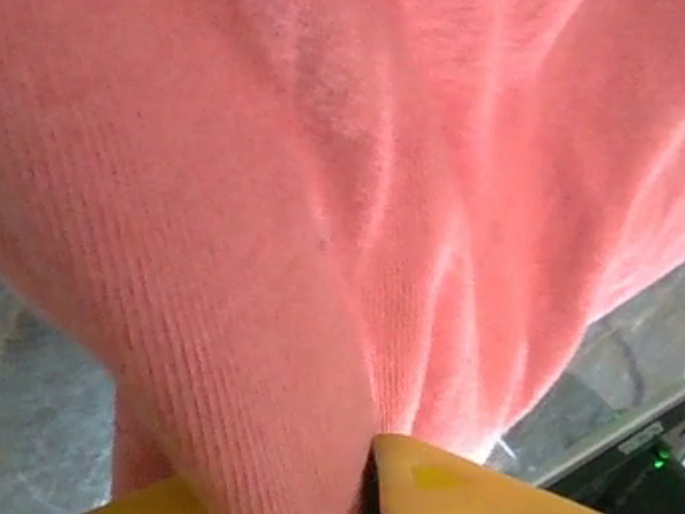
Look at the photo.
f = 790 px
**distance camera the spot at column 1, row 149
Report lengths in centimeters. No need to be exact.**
Depth: 7 centimeters.

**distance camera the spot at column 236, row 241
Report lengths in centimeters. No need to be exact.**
Depth: 8 centimeters.

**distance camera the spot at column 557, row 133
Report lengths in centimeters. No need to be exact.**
Depth: 18 centimeters.

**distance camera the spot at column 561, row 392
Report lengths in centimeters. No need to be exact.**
Depth: 33 centimeters.

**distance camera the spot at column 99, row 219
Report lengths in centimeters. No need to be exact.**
Depth: 7 centimeters.

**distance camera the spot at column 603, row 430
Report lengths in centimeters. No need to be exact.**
Depth: 41 centimeters.

